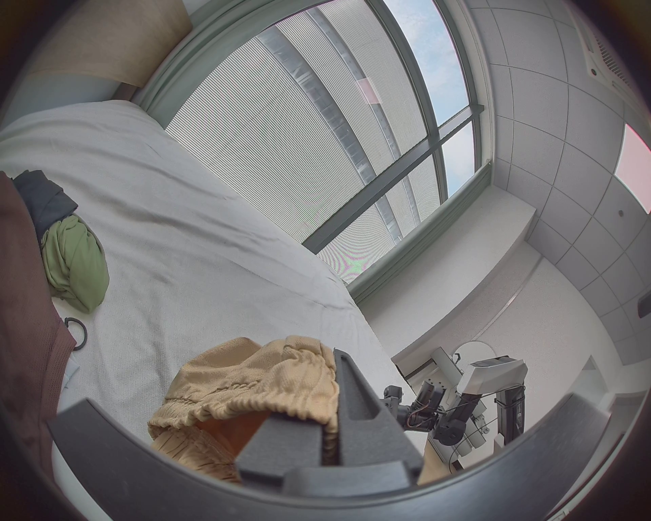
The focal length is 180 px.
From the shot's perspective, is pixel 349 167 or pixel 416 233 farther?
pixel 416 233

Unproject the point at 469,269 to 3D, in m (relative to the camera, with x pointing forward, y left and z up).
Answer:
(1.695, -1.677, -0.109)

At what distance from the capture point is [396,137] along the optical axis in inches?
50.14

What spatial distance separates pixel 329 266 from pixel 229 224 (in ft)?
3.77

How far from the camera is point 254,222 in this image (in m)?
0.83

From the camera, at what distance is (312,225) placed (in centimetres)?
151.1

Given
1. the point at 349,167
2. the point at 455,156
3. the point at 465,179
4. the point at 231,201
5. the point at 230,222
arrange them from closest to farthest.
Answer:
the point at 230,222 → the point at 231,201 → the point at 349,167 → the point at 455,156 → the point at 465,179

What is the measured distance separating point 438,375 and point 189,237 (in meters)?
2.88

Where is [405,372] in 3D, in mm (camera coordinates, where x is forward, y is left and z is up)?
(2102, -1138, -1592)

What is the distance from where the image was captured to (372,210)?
1.55 metres

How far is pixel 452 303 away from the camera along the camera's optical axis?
5.448ft

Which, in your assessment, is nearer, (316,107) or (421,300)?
(316,107)

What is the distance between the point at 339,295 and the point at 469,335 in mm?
2174

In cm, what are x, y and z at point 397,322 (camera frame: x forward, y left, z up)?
(189.6, -84.6, -71.6)

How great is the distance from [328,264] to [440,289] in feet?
4.40

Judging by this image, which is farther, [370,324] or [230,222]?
[370,324]

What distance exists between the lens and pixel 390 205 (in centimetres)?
159.4

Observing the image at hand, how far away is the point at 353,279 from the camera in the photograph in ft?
6.66

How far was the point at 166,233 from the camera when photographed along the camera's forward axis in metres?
0.30

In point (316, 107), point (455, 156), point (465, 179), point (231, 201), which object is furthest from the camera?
point (465, 179)

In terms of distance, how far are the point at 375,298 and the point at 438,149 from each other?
6.095ft

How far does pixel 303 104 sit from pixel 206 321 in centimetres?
125.4

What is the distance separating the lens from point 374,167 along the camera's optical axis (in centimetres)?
139.0
